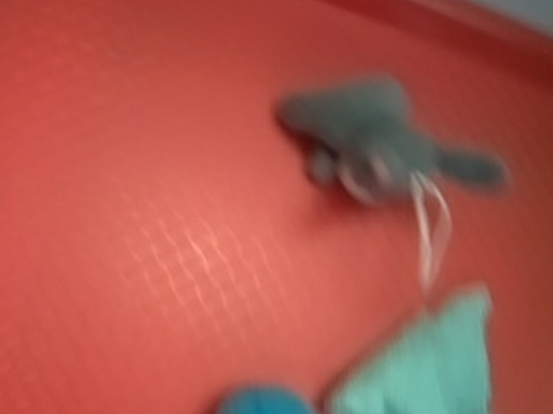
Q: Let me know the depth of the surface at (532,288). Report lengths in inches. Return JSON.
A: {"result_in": 11.3}
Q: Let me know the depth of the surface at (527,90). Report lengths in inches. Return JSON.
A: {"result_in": 12.1}
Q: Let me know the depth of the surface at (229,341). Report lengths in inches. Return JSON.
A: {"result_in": 9.6}
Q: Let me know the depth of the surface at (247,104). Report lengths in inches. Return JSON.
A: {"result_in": 10.6}
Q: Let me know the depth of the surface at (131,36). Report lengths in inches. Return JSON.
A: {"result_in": 10.3}
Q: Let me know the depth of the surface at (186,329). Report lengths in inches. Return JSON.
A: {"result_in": 9.5}
